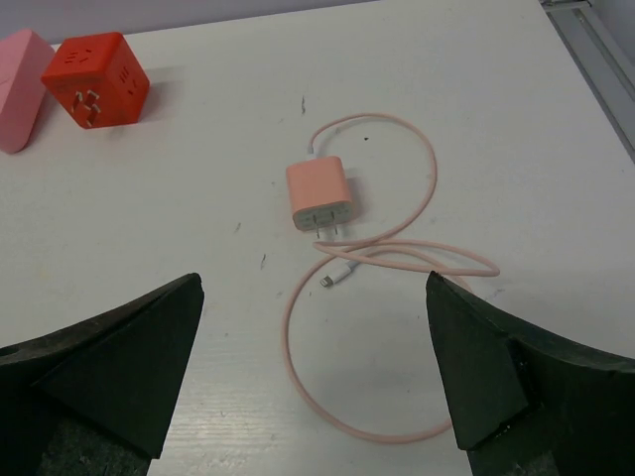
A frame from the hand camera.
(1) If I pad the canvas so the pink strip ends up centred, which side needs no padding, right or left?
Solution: Right.
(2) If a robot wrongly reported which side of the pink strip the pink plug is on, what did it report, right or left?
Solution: Left.
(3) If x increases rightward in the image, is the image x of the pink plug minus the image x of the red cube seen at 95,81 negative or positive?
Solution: Positive.
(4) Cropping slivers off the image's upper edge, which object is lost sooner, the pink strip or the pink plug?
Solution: The pink strip.
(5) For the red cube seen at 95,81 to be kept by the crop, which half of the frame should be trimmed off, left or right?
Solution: Right.
